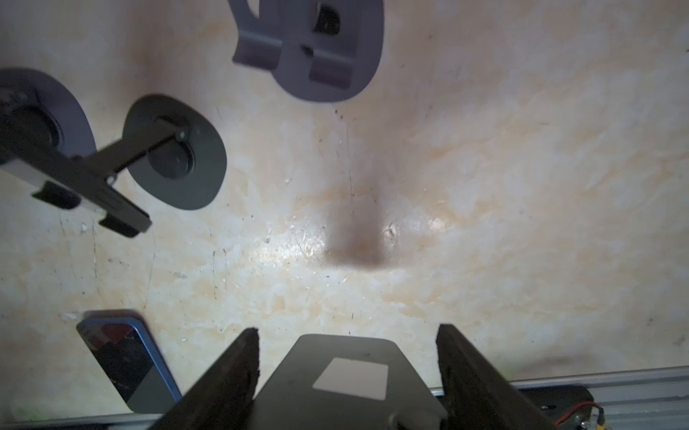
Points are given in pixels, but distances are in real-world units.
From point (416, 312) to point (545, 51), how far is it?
0.218 metres

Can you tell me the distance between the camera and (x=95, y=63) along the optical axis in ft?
0.577

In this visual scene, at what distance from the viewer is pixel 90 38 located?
17.0cm

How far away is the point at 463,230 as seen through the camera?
20.6cm

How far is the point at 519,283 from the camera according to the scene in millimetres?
221

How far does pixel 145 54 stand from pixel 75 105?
2.91 inches

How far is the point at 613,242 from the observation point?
0.664 feet

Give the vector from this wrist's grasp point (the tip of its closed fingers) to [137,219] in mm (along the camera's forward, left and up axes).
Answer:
(39, 116, 45)

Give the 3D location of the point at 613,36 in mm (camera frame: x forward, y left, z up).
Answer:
(153, -169, 104)

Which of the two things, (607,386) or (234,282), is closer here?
(234,282)

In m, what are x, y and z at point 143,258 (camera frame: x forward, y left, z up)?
(0.234, 0.200, -0.044)

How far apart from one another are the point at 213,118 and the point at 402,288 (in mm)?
211

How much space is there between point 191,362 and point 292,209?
0.754 feet

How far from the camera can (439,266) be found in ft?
0.719

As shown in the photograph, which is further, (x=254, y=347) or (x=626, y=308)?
(x=626, y=308)

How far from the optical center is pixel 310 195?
20.2 centimetres

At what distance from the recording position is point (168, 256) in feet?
0.760

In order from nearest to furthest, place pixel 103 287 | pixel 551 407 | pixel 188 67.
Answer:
pixel 188 67 < pixel 103 287 < pixel 551 407

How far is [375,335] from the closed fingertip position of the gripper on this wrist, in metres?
0.176

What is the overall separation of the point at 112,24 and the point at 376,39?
0.183 m

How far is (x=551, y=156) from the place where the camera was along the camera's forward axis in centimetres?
18.1

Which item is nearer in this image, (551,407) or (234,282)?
(234,282)

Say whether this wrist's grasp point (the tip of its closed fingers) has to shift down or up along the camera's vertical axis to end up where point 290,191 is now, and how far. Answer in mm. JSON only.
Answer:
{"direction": "up", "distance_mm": 65}

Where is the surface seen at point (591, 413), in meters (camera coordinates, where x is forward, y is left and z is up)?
(0.264, -0.265, -0.210)

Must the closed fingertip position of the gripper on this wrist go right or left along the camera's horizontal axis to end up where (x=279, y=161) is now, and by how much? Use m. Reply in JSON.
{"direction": "left", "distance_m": 0.054}

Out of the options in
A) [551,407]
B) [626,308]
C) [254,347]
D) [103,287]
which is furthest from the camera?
[551,407]

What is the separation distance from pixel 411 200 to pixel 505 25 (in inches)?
4.84
